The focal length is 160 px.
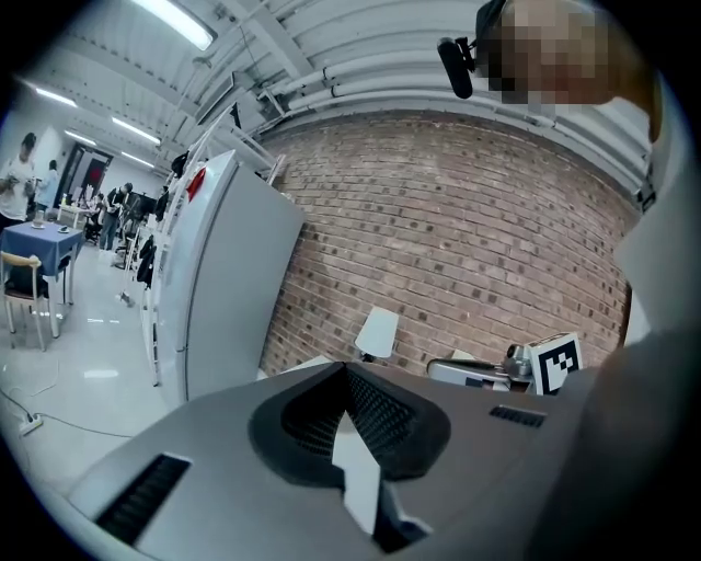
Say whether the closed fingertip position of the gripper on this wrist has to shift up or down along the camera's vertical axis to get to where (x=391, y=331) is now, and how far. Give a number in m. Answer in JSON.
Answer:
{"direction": "down", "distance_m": 0.159}

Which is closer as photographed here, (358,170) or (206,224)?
(206,224)

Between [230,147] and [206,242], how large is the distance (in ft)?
3.551

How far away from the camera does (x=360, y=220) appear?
91.8cm

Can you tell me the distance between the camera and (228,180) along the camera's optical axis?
1.694 ft

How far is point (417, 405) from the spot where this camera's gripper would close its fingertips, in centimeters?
6.2

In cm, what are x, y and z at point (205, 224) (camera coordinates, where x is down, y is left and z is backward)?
(-21.7, 55.5, -50.4)

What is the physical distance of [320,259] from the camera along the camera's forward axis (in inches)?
38.92

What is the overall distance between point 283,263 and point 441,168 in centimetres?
108.9

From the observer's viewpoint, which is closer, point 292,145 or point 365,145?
point 365,145

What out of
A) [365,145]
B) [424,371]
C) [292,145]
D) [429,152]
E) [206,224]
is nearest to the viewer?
[206,224]

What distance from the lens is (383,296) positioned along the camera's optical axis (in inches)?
32.01

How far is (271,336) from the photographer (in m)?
1.067

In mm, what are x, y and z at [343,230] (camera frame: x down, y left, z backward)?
(-293, 33, -954)

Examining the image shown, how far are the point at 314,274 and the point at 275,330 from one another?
19.19 inches

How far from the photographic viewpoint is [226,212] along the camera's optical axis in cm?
56.0

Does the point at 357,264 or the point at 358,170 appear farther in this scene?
the point at 358,170

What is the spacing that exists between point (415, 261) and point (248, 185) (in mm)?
848

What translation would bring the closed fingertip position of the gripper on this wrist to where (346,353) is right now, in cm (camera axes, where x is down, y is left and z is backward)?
(34.2, 2.0, -73.7)

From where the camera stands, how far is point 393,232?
83.5 centimetres

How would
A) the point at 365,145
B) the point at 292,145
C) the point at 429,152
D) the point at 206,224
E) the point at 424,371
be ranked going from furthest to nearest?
the point at 292,145
the point at 365,145
the point at 429,152
the point at 424,371
the point at 206,224

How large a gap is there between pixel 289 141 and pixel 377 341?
6.407ft

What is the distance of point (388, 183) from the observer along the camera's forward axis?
883 millimetres

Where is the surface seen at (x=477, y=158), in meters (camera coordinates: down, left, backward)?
(-0.713, -0.748, -0.690)

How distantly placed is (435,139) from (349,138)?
2.080 feet

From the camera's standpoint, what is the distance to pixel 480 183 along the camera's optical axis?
0.678m

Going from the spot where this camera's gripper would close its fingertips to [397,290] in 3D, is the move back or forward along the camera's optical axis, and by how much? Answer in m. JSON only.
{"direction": "forward", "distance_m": 0.681}
